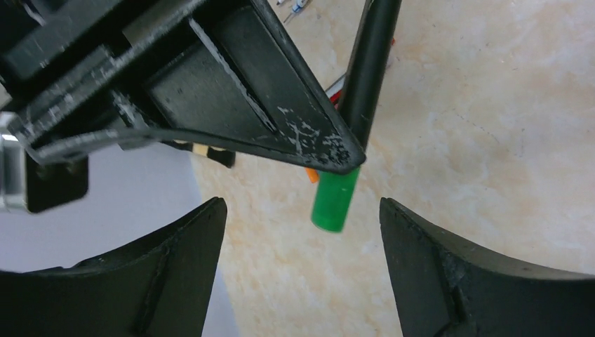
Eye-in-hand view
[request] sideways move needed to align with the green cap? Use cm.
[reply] 1.4 centimeters to the right or so.
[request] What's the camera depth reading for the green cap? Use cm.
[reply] Roughly 12.6 centimeters.
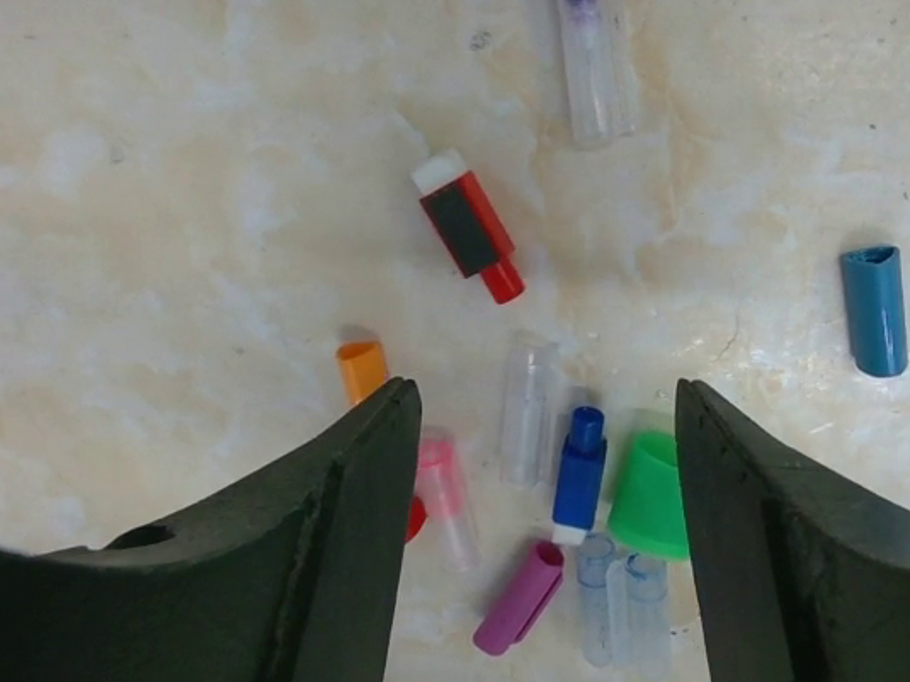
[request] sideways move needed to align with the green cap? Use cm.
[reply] 2.7 centimeters to the right or so.
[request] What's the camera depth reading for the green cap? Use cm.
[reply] Roughly 19.9 centimeters.
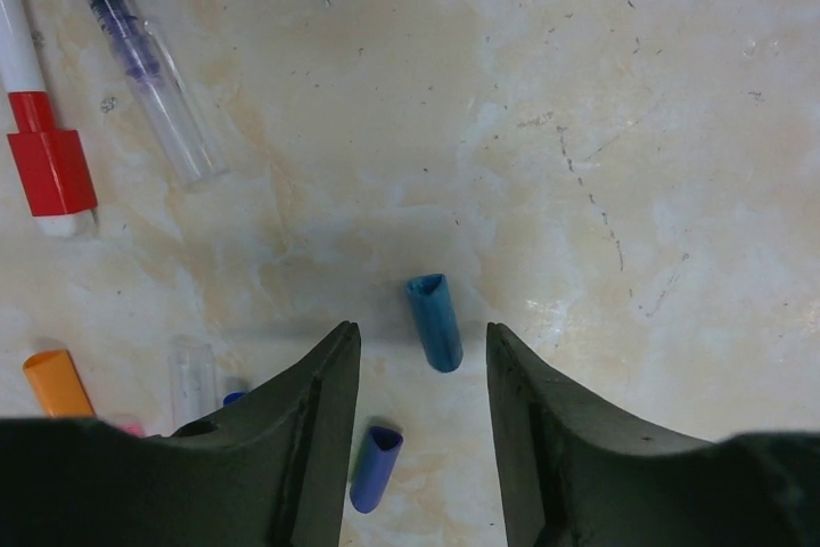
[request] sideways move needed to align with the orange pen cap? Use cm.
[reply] 12.5 centimeters to the left or so.
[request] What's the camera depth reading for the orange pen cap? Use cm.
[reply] Roughly 16.4 centimeters.
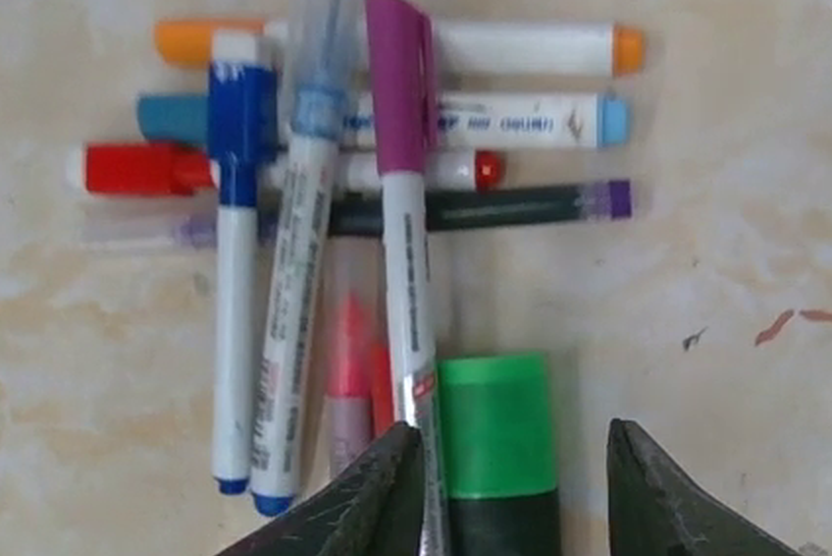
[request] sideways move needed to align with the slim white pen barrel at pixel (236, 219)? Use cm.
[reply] 6.8 centimeters to the left or so.
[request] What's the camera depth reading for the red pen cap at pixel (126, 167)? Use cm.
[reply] Roughly 21.1 centimeters.
